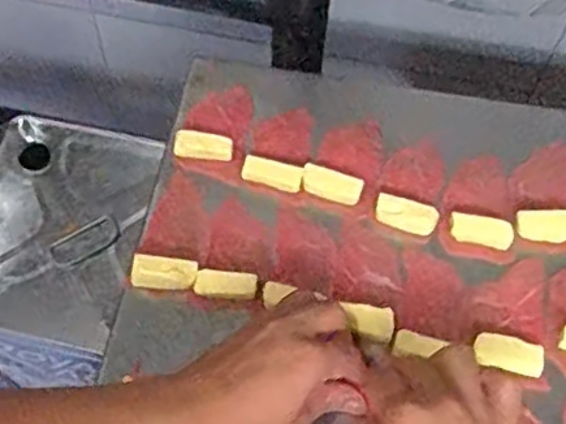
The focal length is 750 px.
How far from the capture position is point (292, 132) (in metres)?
0.60

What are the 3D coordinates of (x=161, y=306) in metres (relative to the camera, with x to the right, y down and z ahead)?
(-0.090, 0.070, 0.549)

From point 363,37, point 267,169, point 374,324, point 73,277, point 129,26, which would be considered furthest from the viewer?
point 129,26

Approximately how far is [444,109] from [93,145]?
1.277 feet

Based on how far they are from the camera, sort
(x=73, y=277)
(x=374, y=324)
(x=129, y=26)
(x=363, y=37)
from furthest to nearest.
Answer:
(x=129, y=26), (x=363, y=37), (x=73, y=277), (x=374, y=324)

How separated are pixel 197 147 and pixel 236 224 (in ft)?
0.24

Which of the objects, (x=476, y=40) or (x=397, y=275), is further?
(x=476, y=40)

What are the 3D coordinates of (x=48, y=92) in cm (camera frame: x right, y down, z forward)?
(-39.8, -20.2, 125.6)

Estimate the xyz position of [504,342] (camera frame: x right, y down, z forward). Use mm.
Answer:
(156, 92, 532)

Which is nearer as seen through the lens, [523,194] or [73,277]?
[523,194]

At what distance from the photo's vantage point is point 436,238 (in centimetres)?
58.8

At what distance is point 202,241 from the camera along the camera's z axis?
0.57m

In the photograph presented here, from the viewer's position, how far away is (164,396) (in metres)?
0.43

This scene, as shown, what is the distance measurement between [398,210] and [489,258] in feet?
0.26

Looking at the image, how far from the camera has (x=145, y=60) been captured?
1.22 m

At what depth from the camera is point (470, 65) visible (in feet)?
3.15

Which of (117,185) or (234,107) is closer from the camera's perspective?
(234,107)

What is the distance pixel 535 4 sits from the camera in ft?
2.23

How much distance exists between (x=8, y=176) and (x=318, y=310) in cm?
44.8

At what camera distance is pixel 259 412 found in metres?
0.44

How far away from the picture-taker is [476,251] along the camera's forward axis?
1.906 feet

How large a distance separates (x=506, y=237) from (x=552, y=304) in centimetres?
5.9

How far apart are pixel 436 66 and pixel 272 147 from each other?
1.438ft
